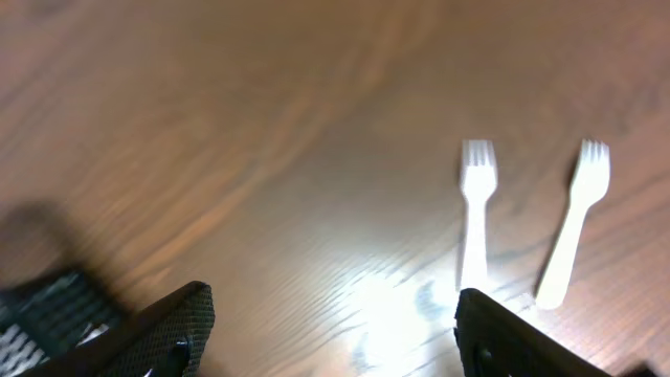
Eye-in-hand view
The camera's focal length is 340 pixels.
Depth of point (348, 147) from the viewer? About 315 millimeters.
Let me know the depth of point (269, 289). About 351 millimeters.
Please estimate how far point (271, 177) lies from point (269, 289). About 118 millimeters.
